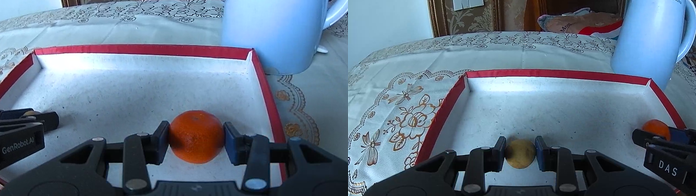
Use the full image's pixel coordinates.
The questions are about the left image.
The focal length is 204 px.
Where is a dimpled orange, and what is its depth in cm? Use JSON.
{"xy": [196, 135], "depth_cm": 11.9}
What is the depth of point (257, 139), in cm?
9.0
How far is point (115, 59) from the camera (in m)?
0.24
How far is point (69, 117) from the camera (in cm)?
18.2
